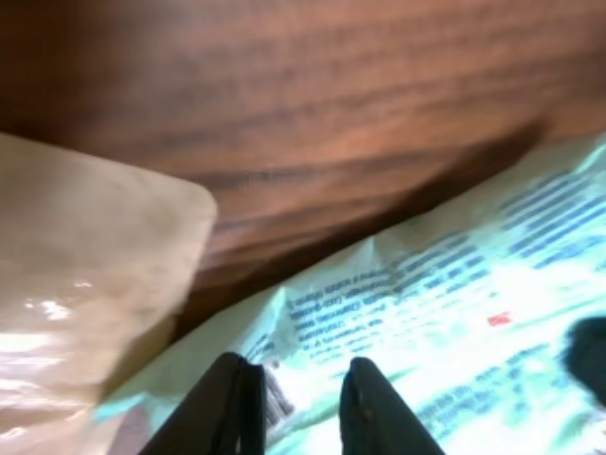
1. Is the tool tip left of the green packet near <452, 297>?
Yes.
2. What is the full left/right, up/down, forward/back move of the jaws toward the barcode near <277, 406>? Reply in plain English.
Estimate: 0.1 inches to the left, 0.8 inches down and 0.5 inches forward.
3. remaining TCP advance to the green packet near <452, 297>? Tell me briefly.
Something like 0.9 inches.
